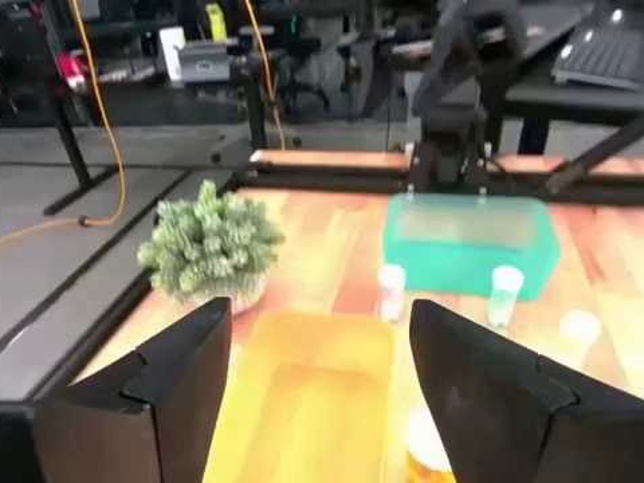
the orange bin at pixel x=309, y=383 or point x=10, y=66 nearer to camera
The orange bin at pixel x=309, y=383.
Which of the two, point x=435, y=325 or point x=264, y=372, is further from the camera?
Point x=264, y=372.
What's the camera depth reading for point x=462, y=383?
Approximately 3.2 inches.
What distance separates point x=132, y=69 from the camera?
Approximately 86.3 inches.
